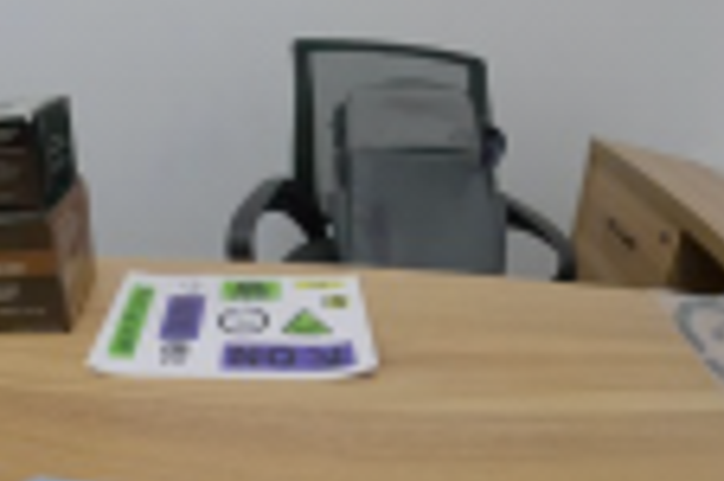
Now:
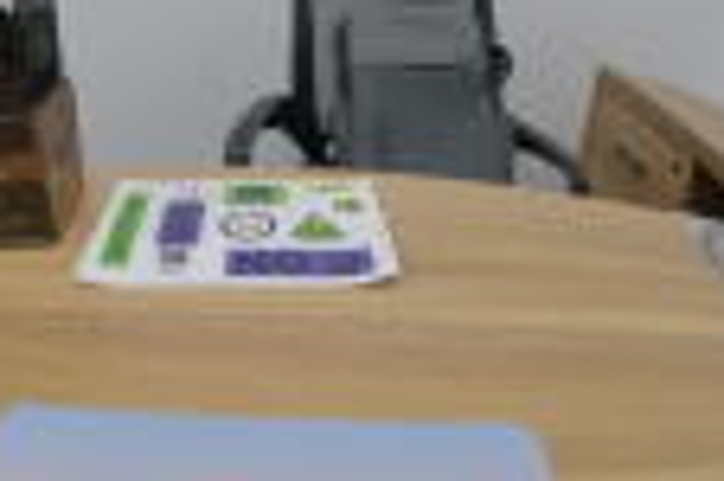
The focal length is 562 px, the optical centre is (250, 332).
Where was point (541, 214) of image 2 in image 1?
[518, 303]
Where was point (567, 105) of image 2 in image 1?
[561, 178]
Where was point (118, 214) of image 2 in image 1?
[126, 306]
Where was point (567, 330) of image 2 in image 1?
[531, 415]
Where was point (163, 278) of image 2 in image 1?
[165, 369]
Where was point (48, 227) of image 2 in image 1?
[61, 317]
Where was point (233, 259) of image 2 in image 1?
[229, 353]
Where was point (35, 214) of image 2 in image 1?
[50, 305]
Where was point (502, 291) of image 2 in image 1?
[473, 381]
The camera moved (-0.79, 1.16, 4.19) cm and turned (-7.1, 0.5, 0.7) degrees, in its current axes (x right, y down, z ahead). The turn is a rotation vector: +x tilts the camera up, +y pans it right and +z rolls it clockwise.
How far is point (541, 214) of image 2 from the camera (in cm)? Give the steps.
Match in image 1: (518, 303)
Lens distortion: too large to triangulate
Estimated depth: about 41.4 cm
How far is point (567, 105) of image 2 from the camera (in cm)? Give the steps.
Match in image 1: (561, 178)
Lens distortion: too large to triangulate
Estimated depth: about 136.4 cm
